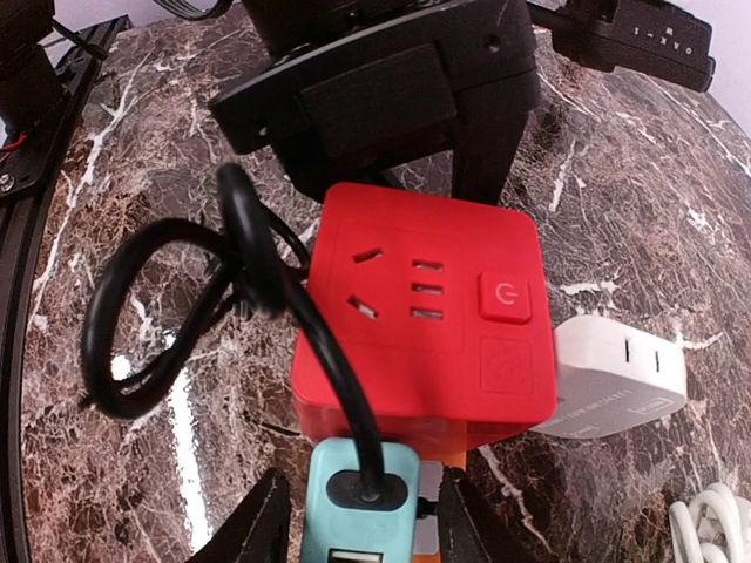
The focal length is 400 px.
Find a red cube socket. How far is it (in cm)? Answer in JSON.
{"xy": [426, 284], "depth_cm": 8.8}
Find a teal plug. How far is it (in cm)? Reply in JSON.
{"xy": [347, 528], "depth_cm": 7.5}
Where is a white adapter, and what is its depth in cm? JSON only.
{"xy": [622, 375], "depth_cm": 8.8}
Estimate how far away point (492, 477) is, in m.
0.152
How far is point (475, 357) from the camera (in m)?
0.081
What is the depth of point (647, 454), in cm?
15.4
